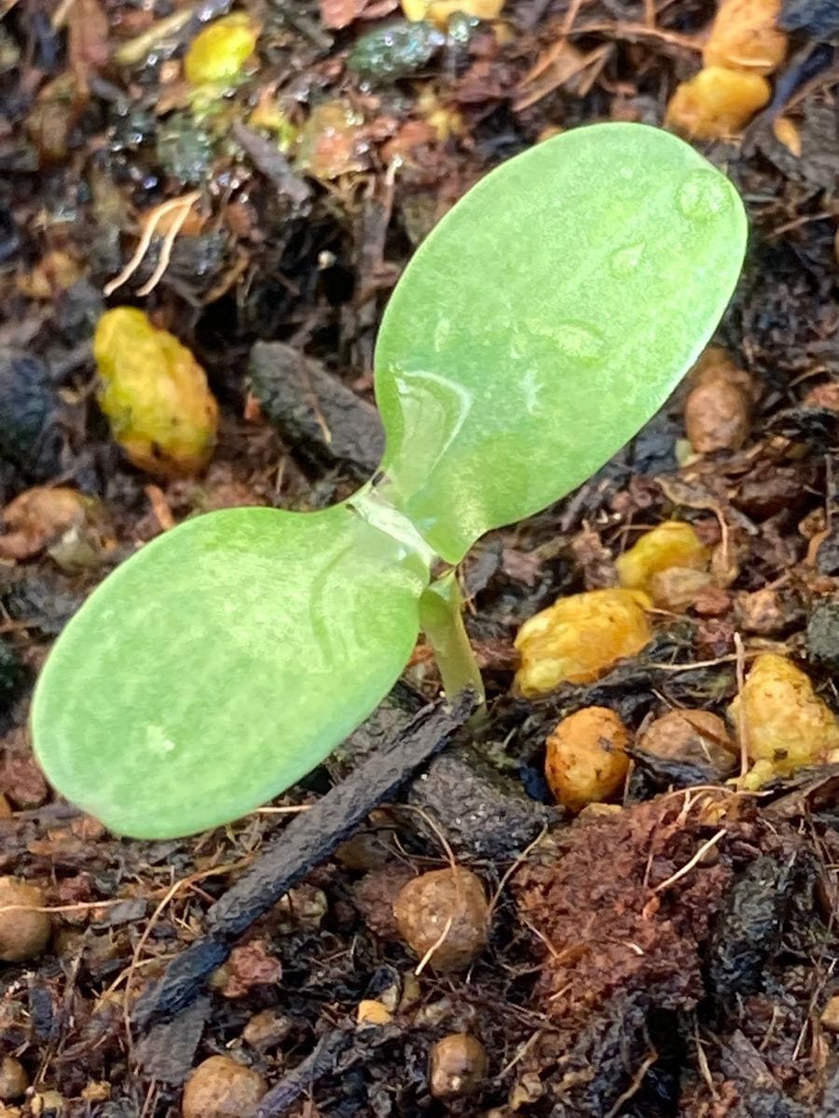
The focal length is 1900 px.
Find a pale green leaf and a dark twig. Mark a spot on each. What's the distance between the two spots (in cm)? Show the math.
Pale green leaf: pixel (550, 325), depth ≈ 7.5 cm
Dark twig: pixel (301, 852), depth ≈ 8.0 cm
Gap across the image ≈ 2.4 cm
Depth gap = 8.0 − 7.5 = 0.5 cm
Distance = √(gap across the image² + depth gap²) = √(2.4² + 0.5²) = 2.5 cm
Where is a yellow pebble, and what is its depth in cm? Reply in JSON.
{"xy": [153, 393], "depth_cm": 10.0}
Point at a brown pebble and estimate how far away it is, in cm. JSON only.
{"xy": [442, 912], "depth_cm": 7.9}
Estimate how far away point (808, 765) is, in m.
0.081
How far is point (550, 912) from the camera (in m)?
0.079
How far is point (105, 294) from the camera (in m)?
0.105
